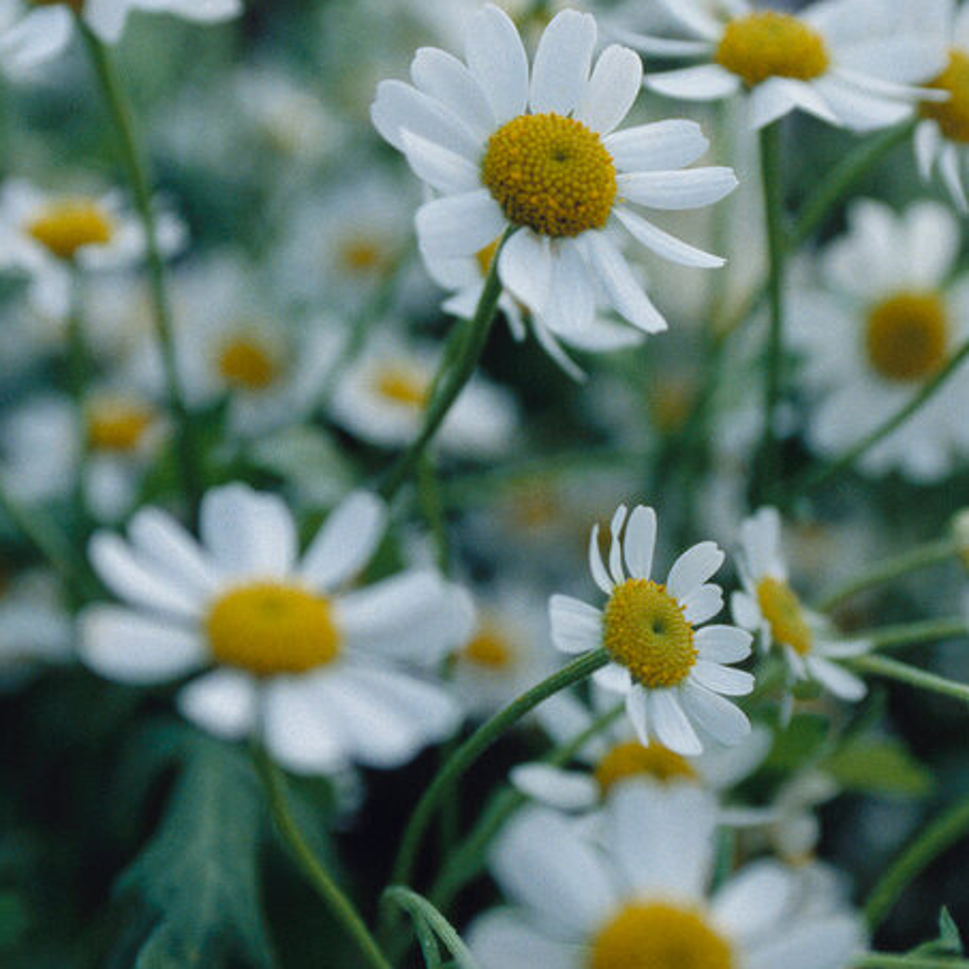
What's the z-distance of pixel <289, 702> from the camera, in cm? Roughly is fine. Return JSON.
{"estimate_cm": 11}

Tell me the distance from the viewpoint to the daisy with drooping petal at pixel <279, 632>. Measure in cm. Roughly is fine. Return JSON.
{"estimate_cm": 11}

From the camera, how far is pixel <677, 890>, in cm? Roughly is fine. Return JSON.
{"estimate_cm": 11}

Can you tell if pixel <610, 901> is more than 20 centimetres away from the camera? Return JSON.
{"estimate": false}

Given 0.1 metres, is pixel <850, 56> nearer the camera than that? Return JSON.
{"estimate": false}

